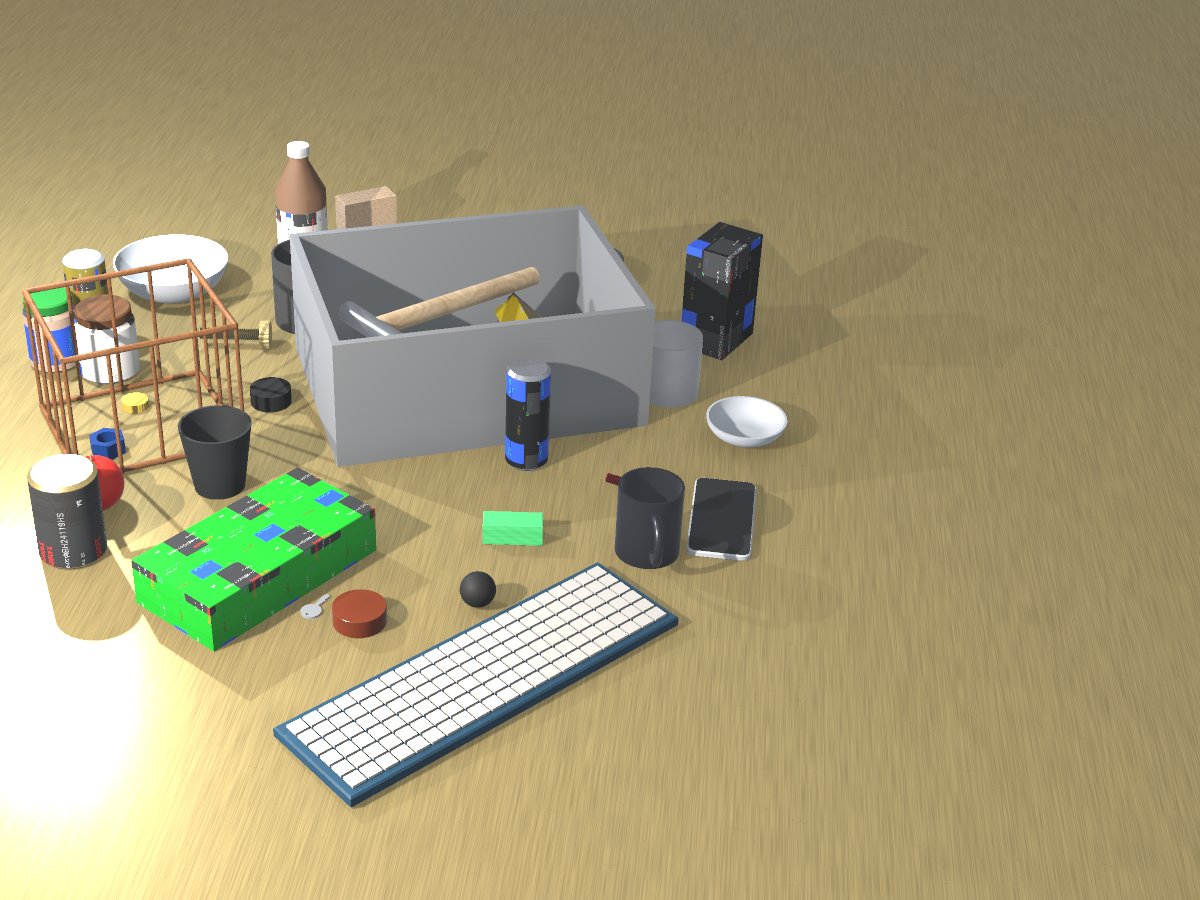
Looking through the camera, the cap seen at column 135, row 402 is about 2.25 m away.
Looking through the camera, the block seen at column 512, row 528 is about 2.04 m away.
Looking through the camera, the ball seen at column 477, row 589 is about 1.92 m away.
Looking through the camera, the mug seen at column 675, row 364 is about 2.28 m away.
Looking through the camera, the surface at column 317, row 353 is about 2.20 m away.
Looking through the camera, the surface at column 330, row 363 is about 2.11 m away.
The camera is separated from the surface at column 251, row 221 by 2.72 m.
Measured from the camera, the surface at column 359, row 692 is 1.80 m away.
